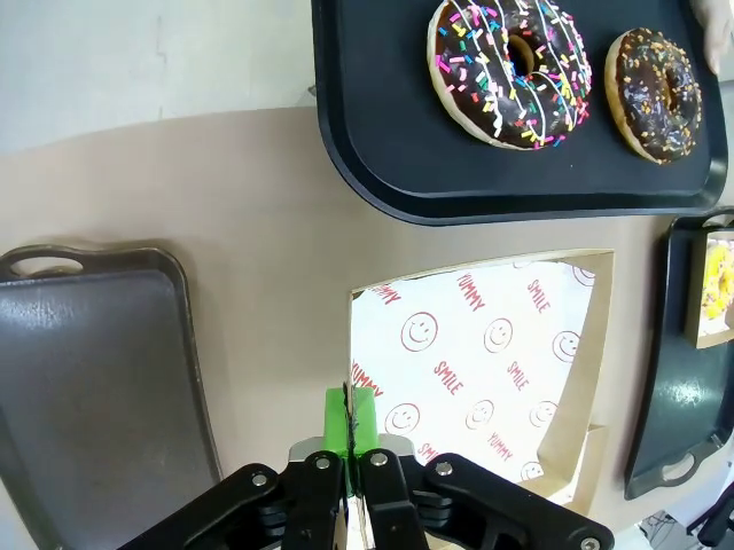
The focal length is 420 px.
In this picture, how far from the camera is the yellow donut near x=720, y=280?
a: 697 mm b: 376 mm
b

Estimate depth: the spot at x=158, y=375.
a: 327 mm b: 152 mm
a

How far away from the viewer does the spot at x=469, y=329 sit?
a: 330 mm b: 45 mm c: 169 mm d: 87 mm
c

Figure out whether the spot at x=580, y=25 or the spot at x=274, y=243 is nearer the camera.
a: the spot at x=274, y=243 b: the spot at x=580, y=25
b

